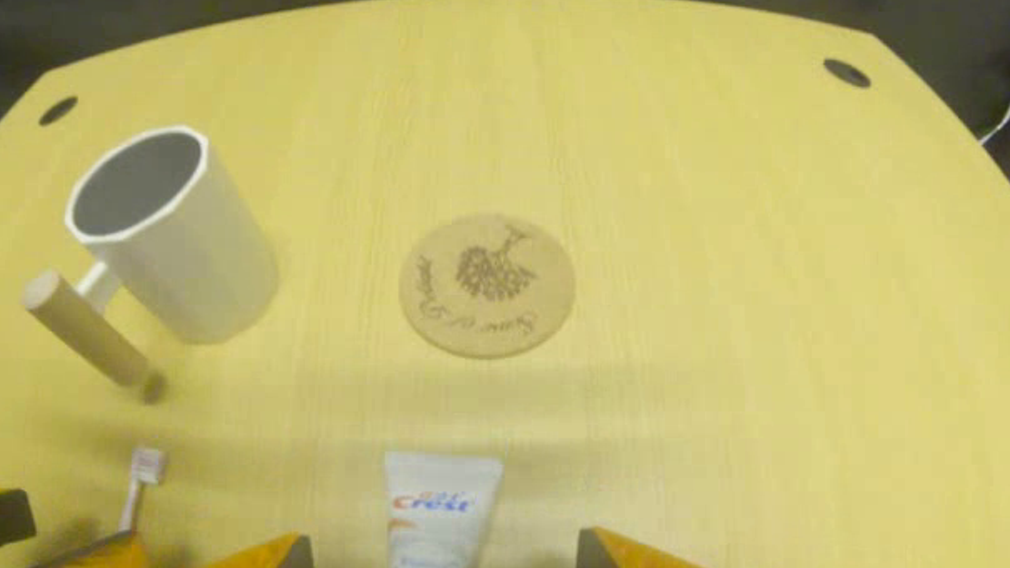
To get to the spot where the round wooden coaster at (485, 277) is, the cup at (159, 219) should go, by the camera's axes, 13.8 centimeters to the right, 2.3 centimeters down and 9.5 centimeters forward.
The side of the image the toothpaste tube must move toward to reach the cup is the left.
Looking at the image, the round wooden coaster at (485, 277) is positioned relative to the toothpaste tube in this vertical direction: up.
